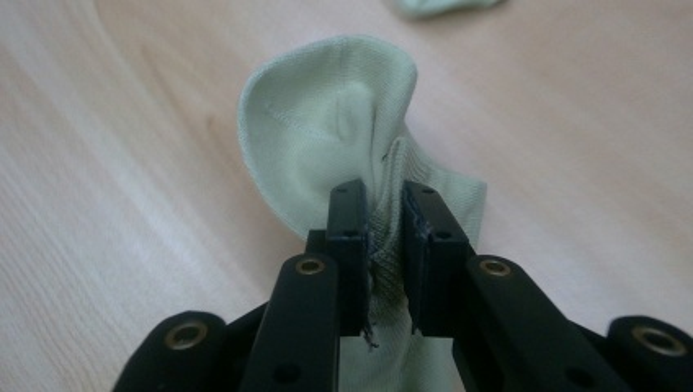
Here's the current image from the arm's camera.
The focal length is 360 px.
[request] Measured from the camera, is the pale green sock at pixel [334, 133] farther than the surface at [520, 350]? If something is missing from the image, reply "missing".
[reply] yes
[request] Between the surface at [154, 85] and the surface at [466, 311], how far is it?
[reply] 6.4 in
